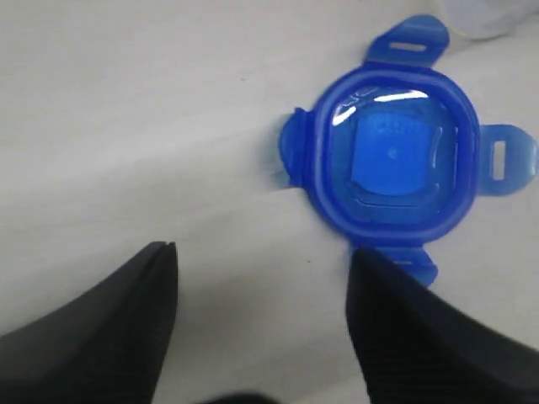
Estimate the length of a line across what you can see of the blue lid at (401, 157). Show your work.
True span ≈ 9.2 cm
Edge pixels: (333, 225), (466, 95)
Apparent span = √((466 - 333)² + (225 - 95)²) = 186 px
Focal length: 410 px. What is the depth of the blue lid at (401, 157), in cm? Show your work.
Depth = focal length × true span / apparent span = 410 × 9.2 / 186 = 20.3 cm
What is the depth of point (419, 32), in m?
0.19
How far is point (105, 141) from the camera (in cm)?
17.5
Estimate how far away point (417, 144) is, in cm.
19.9
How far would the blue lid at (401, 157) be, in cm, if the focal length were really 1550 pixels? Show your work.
Depth = focal length × true span / apparent span = 1550 × 9.2 / 186 = 76.7 cm
